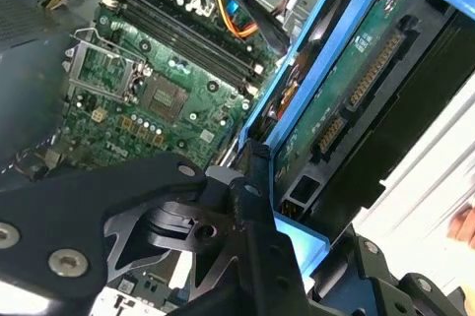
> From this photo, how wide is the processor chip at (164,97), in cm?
approximately 4 cm
